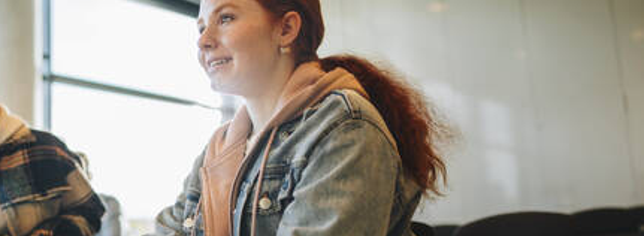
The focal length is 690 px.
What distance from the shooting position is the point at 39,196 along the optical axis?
2.07 meters

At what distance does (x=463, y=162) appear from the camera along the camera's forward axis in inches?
283

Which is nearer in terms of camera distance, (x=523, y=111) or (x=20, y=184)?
(x=20, y=184)

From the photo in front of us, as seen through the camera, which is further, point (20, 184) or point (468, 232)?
point (468, 232)

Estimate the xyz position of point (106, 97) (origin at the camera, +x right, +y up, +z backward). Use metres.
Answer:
(-2.07, 0.19, -6.55)

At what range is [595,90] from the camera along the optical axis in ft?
21.6

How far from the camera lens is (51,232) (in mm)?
2021

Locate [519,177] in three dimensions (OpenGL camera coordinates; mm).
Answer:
(1902, -574, -6864)

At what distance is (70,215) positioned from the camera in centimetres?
209

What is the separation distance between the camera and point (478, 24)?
7245 mm

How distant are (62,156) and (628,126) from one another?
5523 millimetres

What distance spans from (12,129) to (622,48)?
225 inches

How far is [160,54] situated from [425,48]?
2828 millimetres

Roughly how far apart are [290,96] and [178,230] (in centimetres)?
41

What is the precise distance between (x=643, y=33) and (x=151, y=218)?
196 inches

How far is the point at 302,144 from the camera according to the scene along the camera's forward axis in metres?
1.12

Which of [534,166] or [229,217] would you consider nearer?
[229,217]

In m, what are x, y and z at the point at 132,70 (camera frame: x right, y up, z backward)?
(-1.91, 0.47, -6.88)

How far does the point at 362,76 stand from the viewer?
1.34 metres

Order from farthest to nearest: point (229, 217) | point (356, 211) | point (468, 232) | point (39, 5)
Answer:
1. point (39, 5)
2. point (468, 232)
3. point (229, 217)
4. point (356, 211)

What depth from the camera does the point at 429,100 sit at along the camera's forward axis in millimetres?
1375

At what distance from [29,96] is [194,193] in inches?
164

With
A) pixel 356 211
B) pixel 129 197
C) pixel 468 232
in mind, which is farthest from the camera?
pixel 129 197
